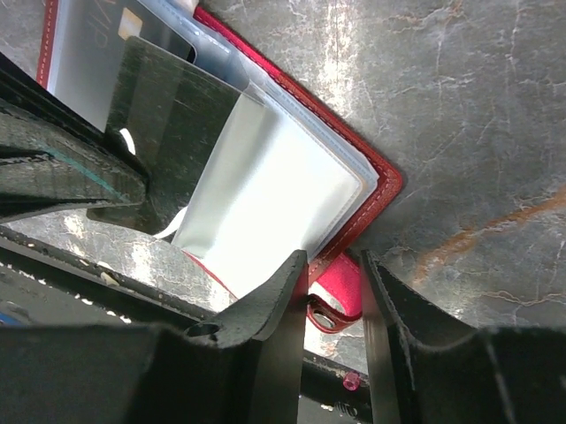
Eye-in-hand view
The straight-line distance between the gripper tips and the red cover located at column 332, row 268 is 0.5in.
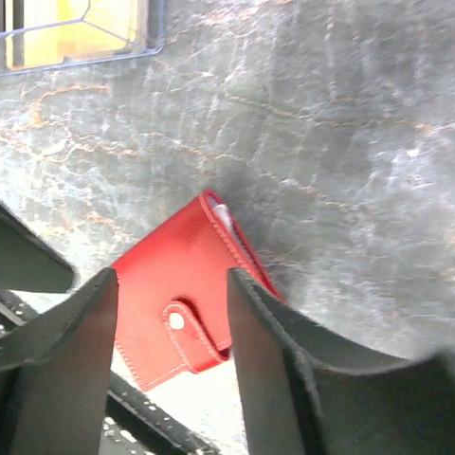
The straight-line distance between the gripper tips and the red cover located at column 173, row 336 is 3.4in.
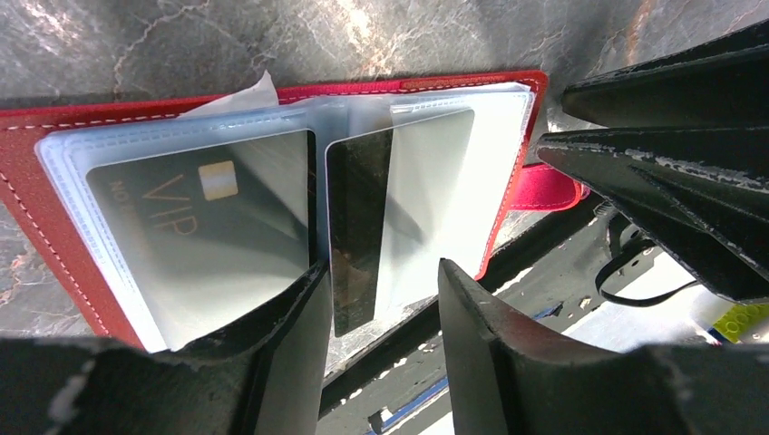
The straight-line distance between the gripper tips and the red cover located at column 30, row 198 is 4.1in.
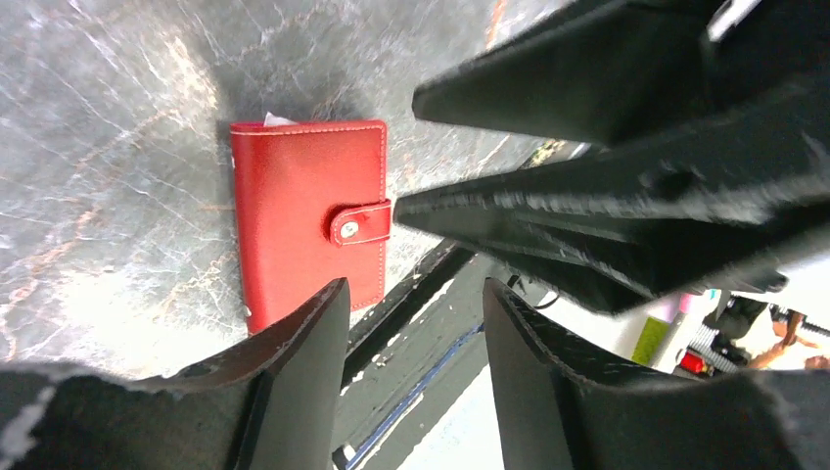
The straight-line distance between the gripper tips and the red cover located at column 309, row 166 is 3.3in.
